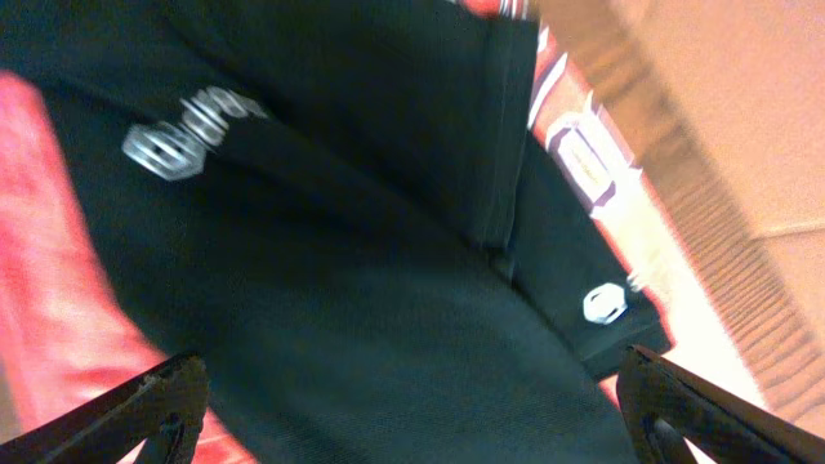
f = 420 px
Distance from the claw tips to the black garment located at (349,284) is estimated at 7.8 cm.
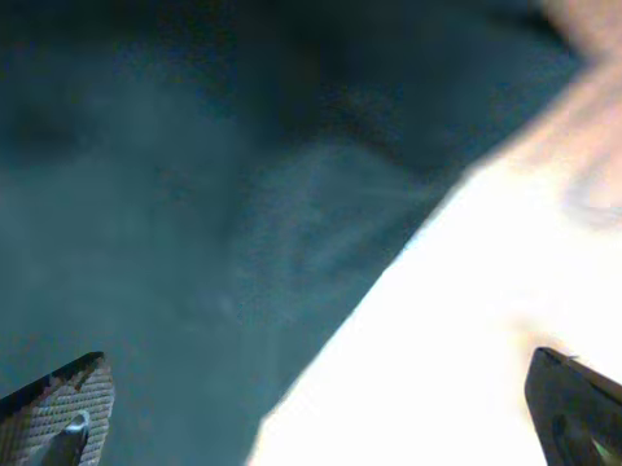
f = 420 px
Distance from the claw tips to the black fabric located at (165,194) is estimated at 9.8 cm.
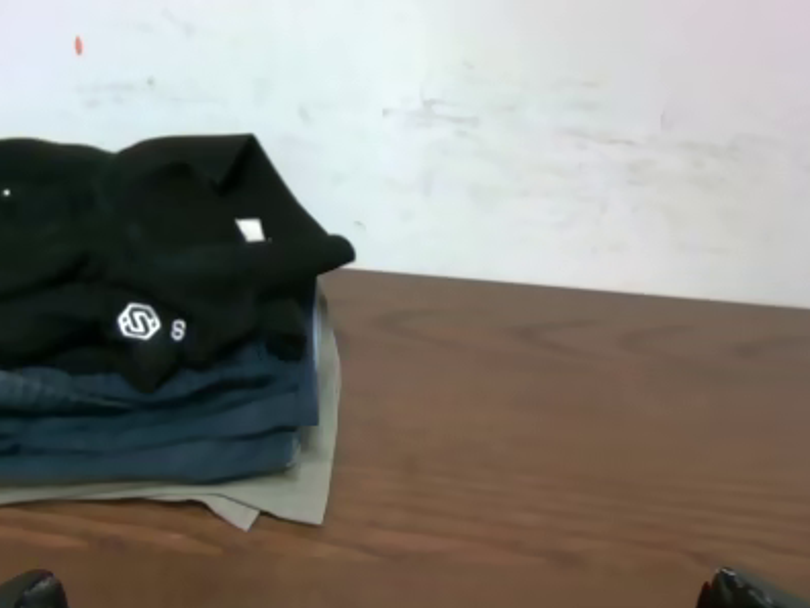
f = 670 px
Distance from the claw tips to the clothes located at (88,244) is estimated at 27.8 cm.
